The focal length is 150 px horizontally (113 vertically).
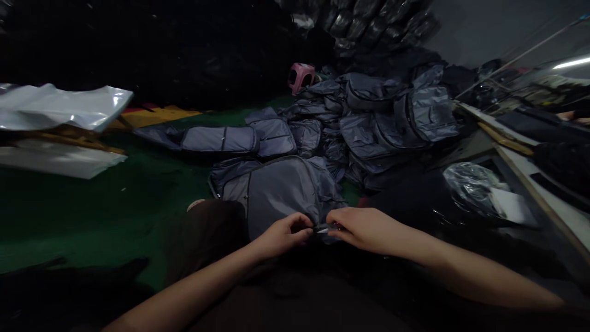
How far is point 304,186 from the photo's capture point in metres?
0.365

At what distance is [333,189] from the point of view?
0.401m

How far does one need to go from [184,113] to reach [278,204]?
158.1 cm

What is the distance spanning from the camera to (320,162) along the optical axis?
429 mm

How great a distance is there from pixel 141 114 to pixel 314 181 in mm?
1643

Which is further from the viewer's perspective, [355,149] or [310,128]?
[310,128]

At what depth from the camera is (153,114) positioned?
47.62 inches

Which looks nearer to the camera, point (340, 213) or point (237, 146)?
point (340, 213)

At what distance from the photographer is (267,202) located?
41.7 centimetres

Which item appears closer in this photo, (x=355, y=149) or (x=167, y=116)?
(x=355, y=149)

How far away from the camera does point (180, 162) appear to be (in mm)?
945

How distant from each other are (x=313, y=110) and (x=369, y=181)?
96.1cm

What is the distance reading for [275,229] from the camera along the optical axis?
26.9 centimetres

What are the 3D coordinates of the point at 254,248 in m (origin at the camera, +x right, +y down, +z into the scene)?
(-0.074, 0.177, 0.241)

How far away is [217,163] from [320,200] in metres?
0.868

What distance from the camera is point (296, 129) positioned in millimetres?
1283

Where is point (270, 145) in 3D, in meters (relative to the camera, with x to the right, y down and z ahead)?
(-0.225, -0.229, 1.134)

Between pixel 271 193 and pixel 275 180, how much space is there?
50 mm

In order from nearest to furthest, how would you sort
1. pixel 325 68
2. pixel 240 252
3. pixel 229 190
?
pixel 240 252, pixel 229 190, pixel 325 68

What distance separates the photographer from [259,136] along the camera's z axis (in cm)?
117.6

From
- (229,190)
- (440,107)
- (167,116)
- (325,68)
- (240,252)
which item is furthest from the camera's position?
(325,68)

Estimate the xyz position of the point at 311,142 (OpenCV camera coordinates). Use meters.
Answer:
(0.102, -0.273, 1.163)

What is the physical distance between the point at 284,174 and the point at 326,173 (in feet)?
0.397
